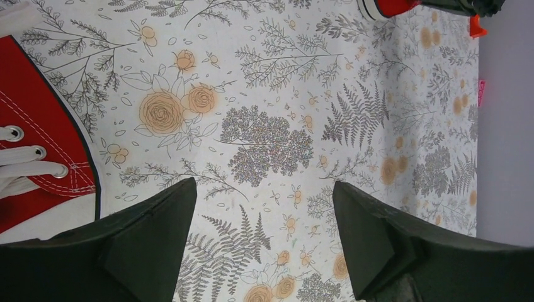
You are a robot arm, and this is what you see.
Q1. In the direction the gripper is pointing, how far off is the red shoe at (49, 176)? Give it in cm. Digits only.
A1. 1.8

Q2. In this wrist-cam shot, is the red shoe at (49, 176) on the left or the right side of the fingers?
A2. left

